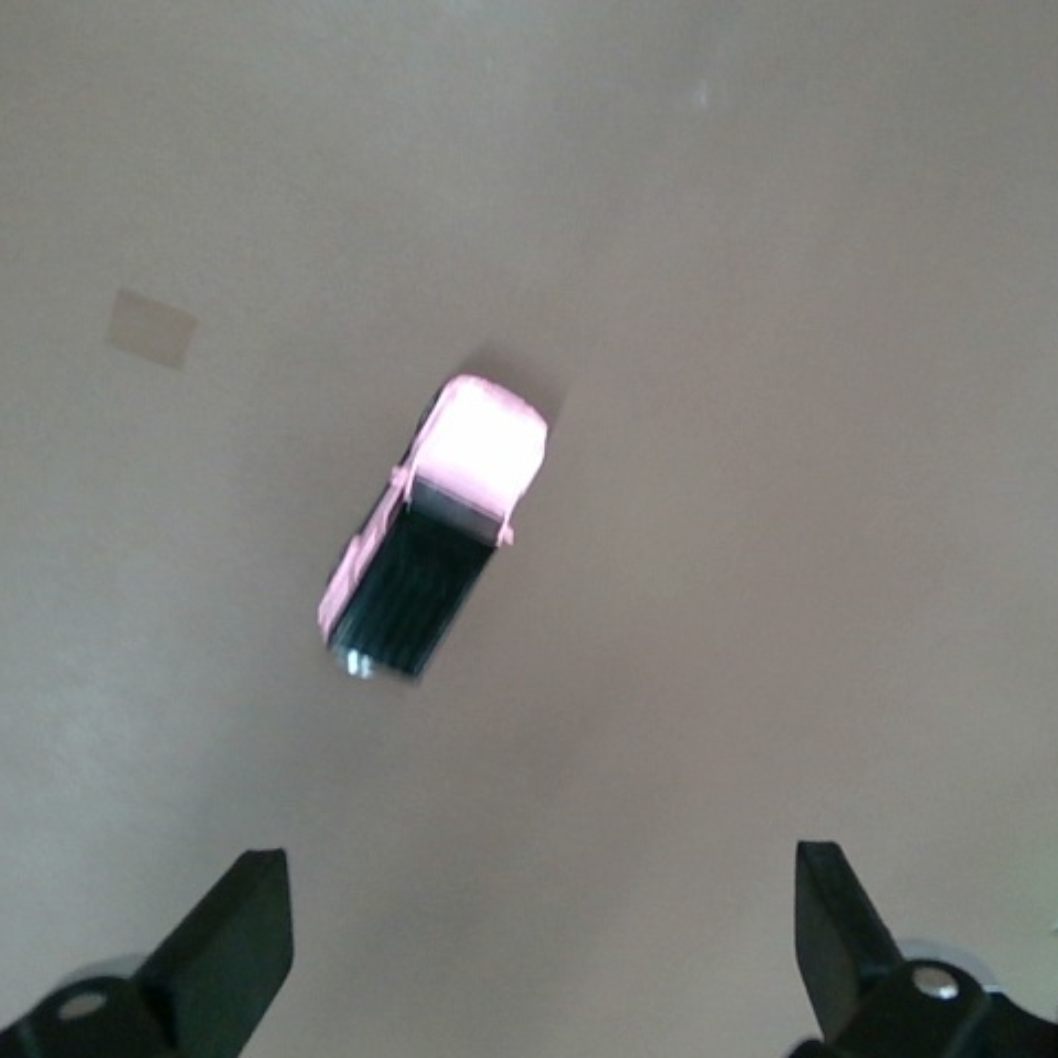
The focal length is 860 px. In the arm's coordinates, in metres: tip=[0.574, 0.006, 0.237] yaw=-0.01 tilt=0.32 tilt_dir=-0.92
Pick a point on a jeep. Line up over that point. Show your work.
Jeep: at (435, 552)
Where the gripper would land: (478, 537)
Gap right in the image ≈ -0.018 m
Gap up in the image ≈ -0.004 m
Image right, in the arm's axes = (cos(yaw), sin(yaw)) = (cos(-0.01), sin(-0.01)) = (1.000, -0.010)
Image up, in the arm's axes = (-sin(yaw), cos(yaw)) = (0.010, 1.000)
Move = gap right * image right + gap up * image up = -0.018 * (1.000, -0.010) + (-0.004) * (0.010, 1.000) = (-0.018, -0.004) m
New position = tip + move = (0.574, 0.006) + (-0.018, -0.004) = (0.556, 0.002) m
Distance to move = sqrt((-0.018)^2 + (-0.004)^2) = 0.018 m
Already lined up (within 0.02 m)? 0.018 < 0.02, so yes
